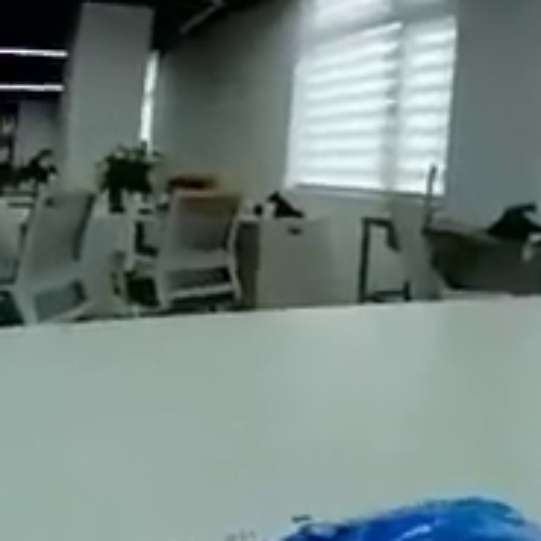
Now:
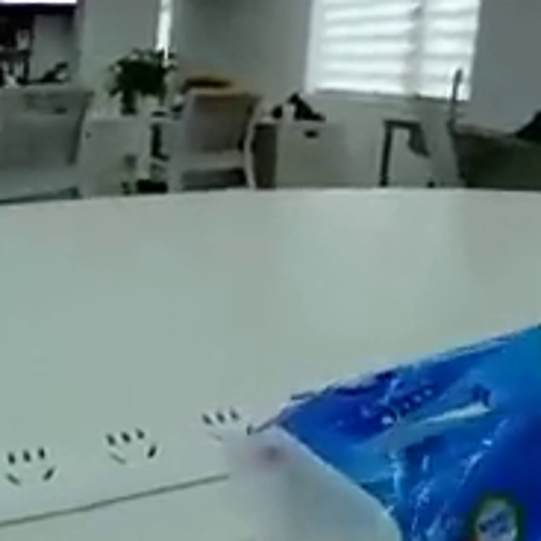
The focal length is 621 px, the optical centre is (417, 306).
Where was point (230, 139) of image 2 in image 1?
[215, 238]
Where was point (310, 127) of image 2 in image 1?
[292, 224]
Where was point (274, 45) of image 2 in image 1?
[255, 139]
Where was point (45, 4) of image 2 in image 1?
[31, 90]
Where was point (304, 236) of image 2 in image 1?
[293, 364]
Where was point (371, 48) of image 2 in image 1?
[349, 144]
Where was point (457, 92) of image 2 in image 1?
[431, 187]
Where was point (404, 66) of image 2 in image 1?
[380, 161]
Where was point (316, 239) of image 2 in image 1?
[303, 367]
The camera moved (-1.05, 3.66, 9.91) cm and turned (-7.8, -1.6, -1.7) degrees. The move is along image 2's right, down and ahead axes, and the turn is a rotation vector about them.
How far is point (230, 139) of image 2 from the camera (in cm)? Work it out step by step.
In image 1: (215, 238)
Lens distortion: too large to triangulate
Depth by eye ≈ 288.4 cm
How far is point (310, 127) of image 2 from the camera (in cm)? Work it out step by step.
In image 1: (292, 224)
Lens distortion: too large to triangulate
Depth by eye ≈ 328.1 cm
